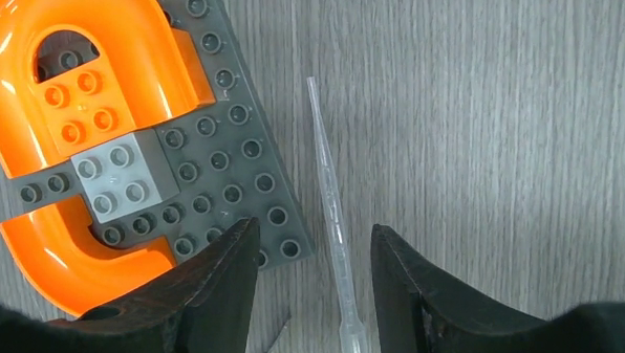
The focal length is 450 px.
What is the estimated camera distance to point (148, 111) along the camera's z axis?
186 millimetres

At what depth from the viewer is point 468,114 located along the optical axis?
199 mm

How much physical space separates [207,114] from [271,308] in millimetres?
101

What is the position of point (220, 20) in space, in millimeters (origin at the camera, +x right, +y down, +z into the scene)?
(-40, -67, 197)

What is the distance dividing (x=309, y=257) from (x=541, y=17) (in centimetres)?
14.7

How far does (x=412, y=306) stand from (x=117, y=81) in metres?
0.150

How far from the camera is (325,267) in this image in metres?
0.221

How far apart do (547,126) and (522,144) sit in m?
0.013

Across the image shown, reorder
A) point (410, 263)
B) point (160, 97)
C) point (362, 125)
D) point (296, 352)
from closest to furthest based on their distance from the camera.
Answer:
1. point (410, 263)
2. point (160, 97)
3. point (362, 125)
4. point (296, 352)

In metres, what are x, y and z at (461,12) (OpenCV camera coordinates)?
(0.063, -0.070, 0.191)

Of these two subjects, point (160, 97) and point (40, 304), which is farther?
point (40, 304)

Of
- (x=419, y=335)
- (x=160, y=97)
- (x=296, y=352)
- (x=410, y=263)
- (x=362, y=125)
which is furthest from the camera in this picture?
(x=296, y=352)

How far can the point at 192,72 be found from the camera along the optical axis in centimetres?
18.7

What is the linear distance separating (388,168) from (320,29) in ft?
0.226

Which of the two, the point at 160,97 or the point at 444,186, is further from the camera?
the point at 444,186

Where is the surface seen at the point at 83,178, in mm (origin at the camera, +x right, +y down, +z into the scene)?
(-95, 1, 189)

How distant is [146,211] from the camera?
0.212 m

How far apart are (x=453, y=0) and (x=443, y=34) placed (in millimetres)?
14

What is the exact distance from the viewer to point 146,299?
8.5cm

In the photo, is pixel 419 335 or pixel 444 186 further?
pixel 444 186

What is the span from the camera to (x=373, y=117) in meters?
0.204

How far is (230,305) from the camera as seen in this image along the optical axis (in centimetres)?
10.1

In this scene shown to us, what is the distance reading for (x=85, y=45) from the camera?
0.197 meters
